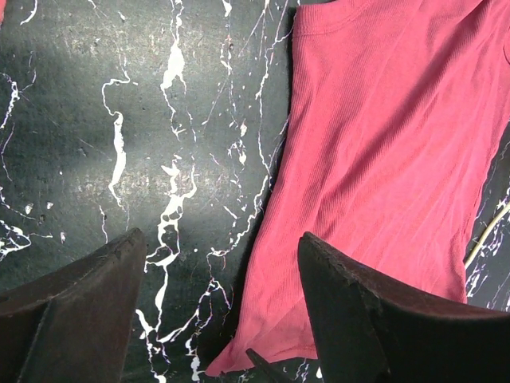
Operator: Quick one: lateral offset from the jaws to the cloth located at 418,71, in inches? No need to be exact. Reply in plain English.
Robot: The arm's lateral step to align the jaws with the cloth located at 418,71 is 7 in right.
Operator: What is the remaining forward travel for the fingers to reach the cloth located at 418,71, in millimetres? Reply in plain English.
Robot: Along the gripper's pointing direction, the cloth located at 418,71 lies ahead of the fingertips by 206 mm.
